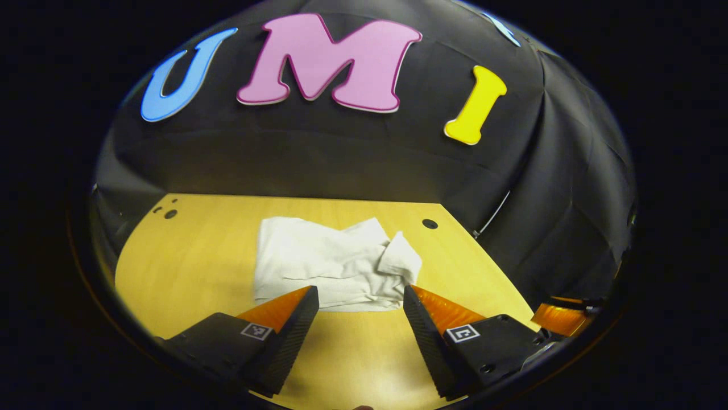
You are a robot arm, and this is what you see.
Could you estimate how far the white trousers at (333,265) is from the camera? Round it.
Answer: Roughly 35 cm
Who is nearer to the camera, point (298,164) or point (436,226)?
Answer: Point (298,164)
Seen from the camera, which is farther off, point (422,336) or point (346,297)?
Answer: Point (346,297)
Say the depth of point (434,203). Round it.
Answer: Roughly 64 cm
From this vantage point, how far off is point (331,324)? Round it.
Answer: Roughly 24 cm
